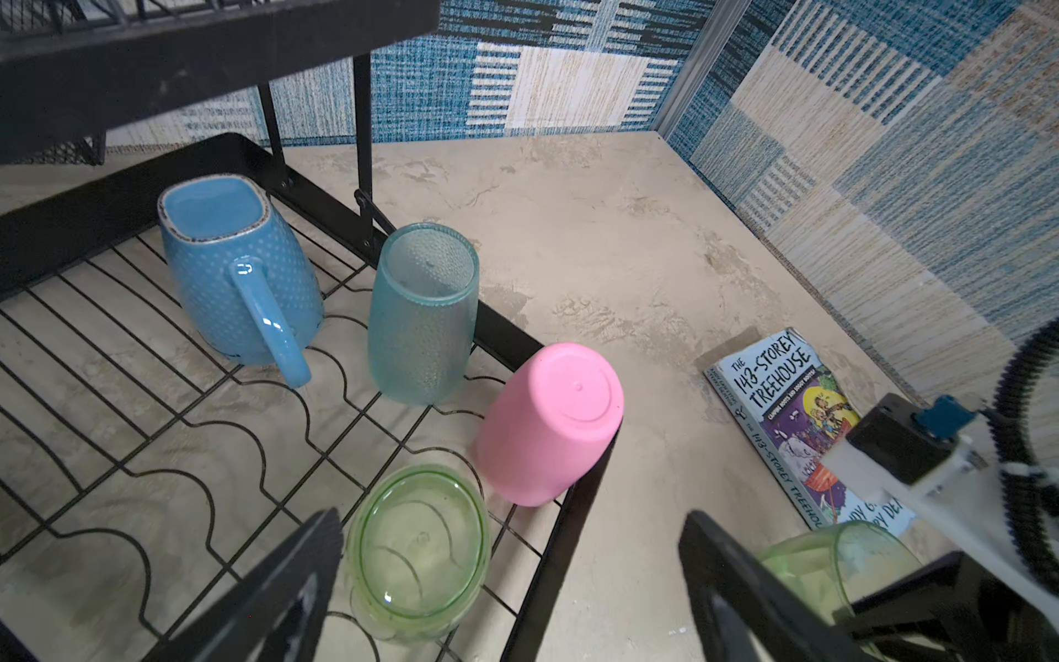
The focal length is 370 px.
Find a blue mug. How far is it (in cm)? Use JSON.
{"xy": [236, 268], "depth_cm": 20.5}
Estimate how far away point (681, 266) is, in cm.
50.6
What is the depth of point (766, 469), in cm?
36.8
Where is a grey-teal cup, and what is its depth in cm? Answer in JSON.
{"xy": [422, 316], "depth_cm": 20.8}
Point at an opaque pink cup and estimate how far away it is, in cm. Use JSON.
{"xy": [551, 425], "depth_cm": 19.7}
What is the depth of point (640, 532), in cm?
30.0
